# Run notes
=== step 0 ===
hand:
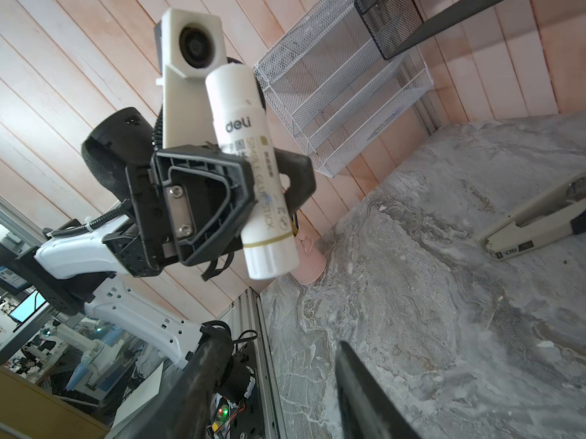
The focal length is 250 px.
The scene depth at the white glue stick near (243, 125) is 4.1 inches.
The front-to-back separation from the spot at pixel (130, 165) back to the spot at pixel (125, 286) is 11.0 inches.
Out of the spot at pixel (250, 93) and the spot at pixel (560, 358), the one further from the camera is the spot at pixel (560, 358).
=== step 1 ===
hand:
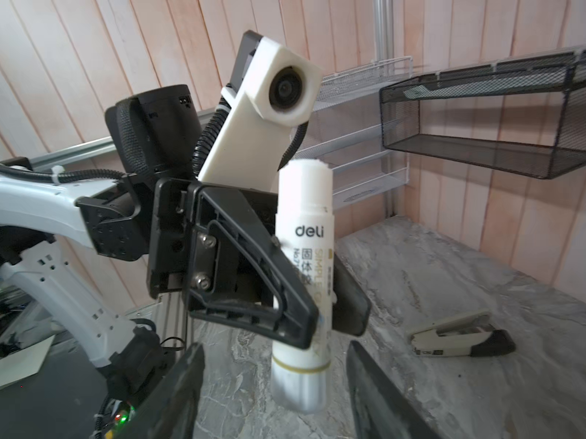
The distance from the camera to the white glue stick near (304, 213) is 3.8 inches.
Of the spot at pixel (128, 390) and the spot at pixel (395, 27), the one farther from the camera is the spot at pixel (395, 27).
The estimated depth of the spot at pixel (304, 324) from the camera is 3.2 inches.
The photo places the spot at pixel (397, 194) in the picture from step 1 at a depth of 33.8 inches.
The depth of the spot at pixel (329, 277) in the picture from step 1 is 3.9 inches.
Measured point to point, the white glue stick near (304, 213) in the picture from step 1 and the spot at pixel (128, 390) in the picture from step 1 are 17.8 inches apart.
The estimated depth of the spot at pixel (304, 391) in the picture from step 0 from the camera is 16.3 inches.
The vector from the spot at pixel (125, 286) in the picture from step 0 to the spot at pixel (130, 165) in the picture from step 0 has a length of 14.7 inches.
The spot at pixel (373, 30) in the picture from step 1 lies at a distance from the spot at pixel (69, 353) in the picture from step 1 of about 44.6 inches.
